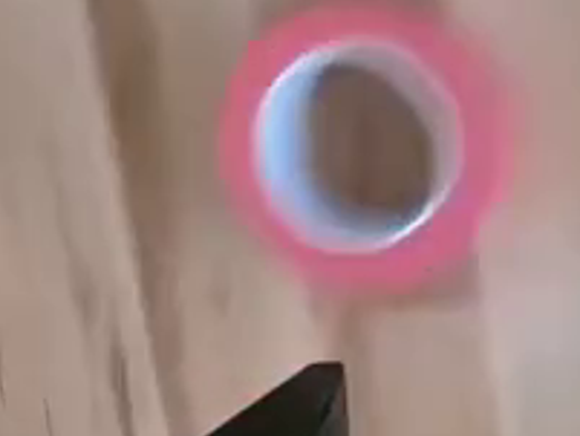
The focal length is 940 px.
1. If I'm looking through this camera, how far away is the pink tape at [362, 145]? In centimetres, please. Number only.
21.8
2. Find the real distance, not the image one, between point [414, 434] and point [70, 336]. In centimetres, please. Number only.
9.4
